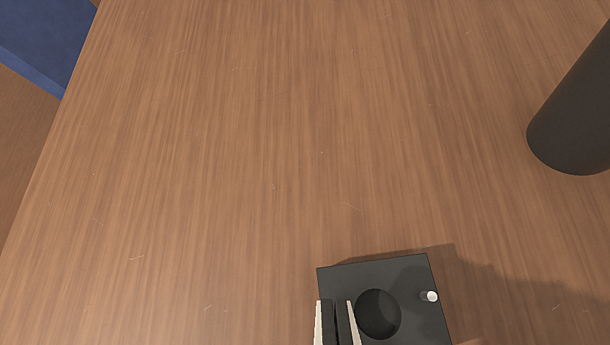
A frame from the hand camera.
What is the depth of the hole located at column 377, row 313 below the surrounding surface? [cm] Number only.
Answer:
1.5
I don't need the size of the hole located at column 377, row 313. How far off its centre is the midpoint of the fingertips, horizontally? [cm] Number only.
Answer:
2.1
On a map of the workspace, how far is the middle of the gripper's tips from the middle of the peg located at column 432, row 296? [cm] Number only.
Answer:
4.8
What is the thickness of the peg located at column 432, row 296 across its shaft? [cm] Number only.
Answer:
0.5
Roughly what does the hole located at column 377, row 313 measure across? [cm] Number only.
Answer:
2.6
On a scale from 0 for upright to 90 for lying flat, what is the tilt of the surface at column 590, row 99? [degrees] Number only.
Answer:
4
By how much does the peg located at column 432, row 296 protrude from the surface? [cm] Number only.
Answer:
2.1
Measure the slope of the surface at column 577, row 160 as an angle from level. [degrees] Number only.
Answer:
86
